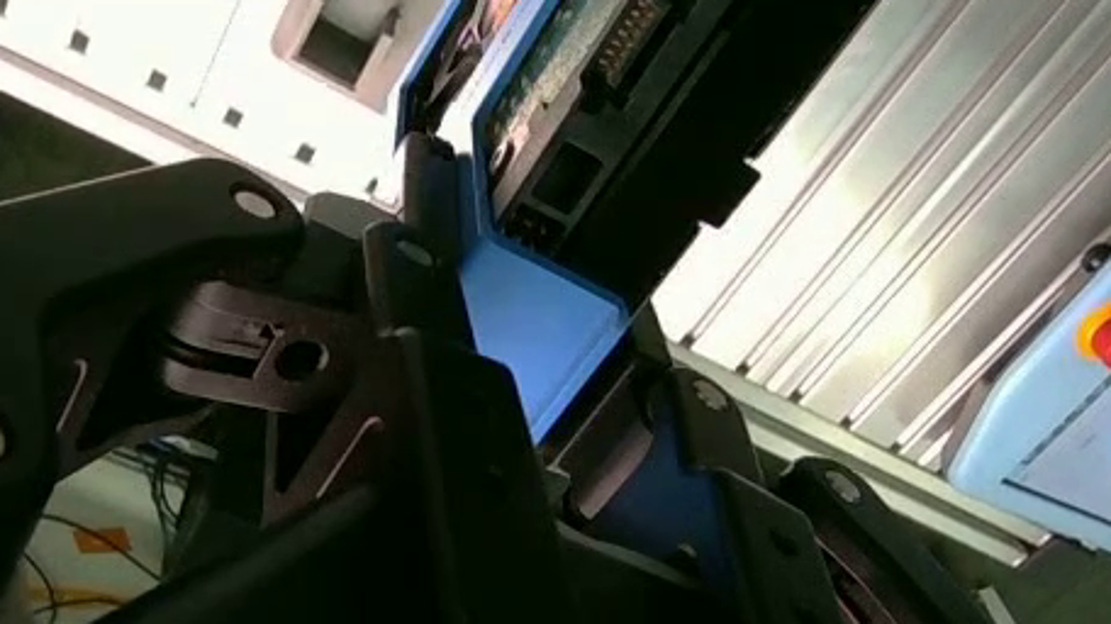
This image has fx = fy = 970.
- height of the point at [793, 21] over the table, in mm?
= 340
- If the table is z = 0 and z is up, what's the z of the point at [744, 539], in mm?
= 390
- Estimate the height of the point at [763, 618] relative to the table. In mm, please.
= 401
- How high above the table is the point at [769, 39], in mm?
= 340
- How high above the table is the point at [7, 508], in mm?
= 412
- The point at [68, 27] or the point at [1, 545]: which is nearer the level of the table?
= point at [68, 27]
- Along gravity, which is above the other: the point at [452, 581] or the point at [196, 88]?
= point at [452, 581]
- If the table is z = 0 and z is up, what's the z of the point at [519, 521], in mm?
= 401
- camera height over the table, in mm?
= 462
